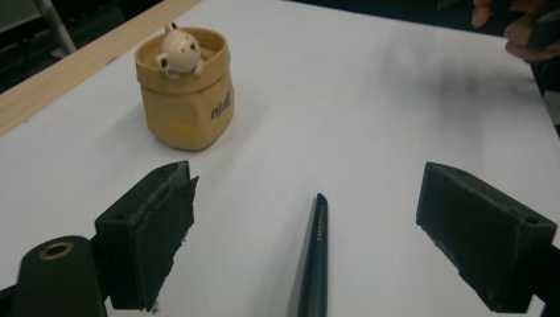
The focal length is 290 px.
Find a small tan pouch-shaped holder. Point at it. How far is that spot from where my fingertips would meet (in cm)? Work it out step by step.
Where the fingertips would meet: at (304, 177), depth ≈ 11.4 cm
Small tan pouch-shaped holder: at (188, 102), depth ≈ 22.1 cm
Ahead = object depth - fingertip depth = 22.1 - 11.4 = 10.7 cm
Right of the fingertips ≈ -8.0 cm
Down from the fingertips ≈ -5.1 cm
Straight-line distance = sqrt(ahead^2 + right^2 + down^2) = sqrt(10.7^2 + (-8.0)^2 + (-5.1)^2) = 14.3 cm
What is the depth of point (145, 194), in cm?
6.8
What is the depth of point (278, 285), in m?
0.19
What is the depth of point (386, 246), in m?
0.21
